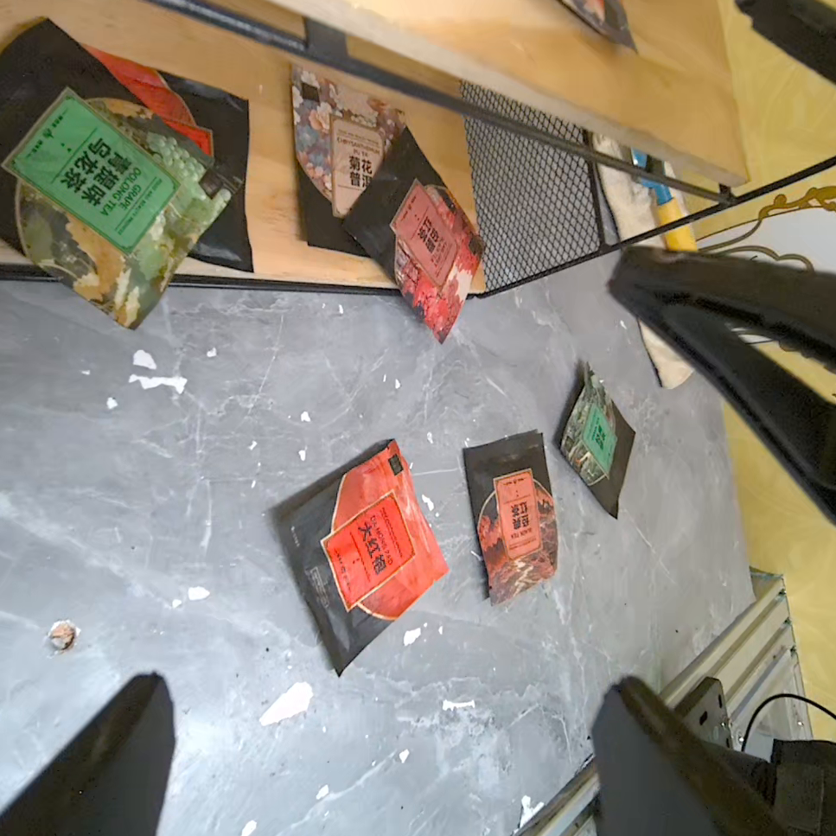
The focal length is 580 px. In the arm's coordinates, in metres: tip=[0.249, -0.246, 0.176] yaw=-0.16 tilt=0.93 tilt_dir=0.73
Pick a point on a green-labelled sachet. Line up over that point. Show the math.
Green-labelled sachet: pixel (97, 181)
Where the gripper would land: (95, 597)
Gap right in the picture ~ -0.019 m
Gap up in the picture ~ 0.143 m
Picture right, in the arm's axes = (cos(yaw), sin(yaw)) = (cos(-0.16), sin(-0.16)) = (0.987, -0.159)
Picture up, in the arm's axes = (-sin(yaw), cos(yaw)) = (0.159, 0.987)
Move = gap right * picture right + gap up * picture up = -0.019 * (0.987, -0.159) + 0.143 * (0.159, 0.987) = (0.004, 0.144) m
Goal = tip + move = (0.249, -0.246) + (0.004, 0.144) = (0.253, -0.102) m
Length of the move = sqrt(0.004**2 + 0.144**2) = 0.144 m
Lined up before moving (within 0.02 m)? 0.144 >= 0.02, so no
